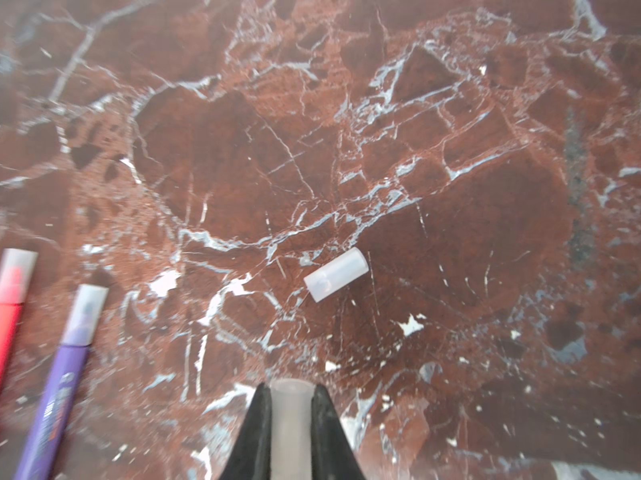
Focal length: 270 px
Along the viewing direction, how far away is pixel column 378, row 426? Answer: The camera is 14.8 centimeters from pixel column 378, row 426.
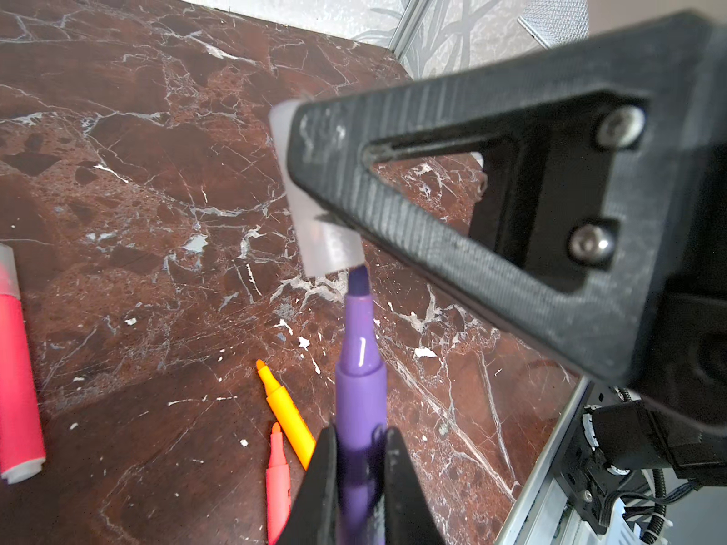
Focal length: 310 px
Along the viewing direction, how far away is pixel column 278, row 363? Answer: The camera is 25.0 centimeters from pixel column 278, row 363.
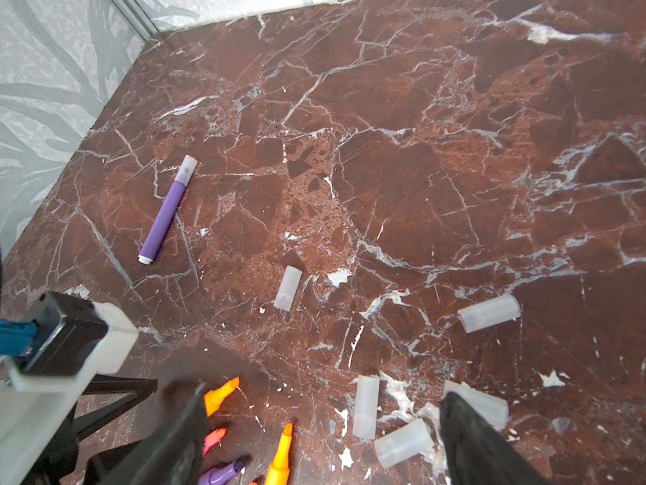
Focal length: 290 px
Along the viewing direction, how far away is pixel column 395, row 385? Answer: The camera is 20.9 centimeters from pixel column 395, row 385.
